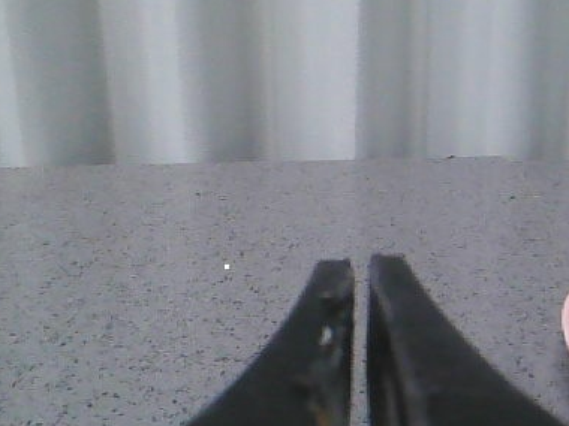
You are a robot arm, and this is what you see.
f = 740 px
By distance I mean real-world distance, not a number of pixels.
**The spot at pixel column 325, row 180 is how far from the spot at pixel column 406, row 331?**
52.5 cm

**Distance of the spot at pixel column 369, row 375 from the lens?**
10.8 cm

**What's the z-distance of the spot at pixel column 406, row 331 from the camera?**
8.8 cm

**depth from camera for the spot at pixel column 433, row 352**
8.3 cm

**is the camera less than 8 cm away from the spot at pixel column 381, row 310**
No

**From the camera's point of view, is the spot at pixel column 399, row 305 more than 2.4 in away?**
Yes

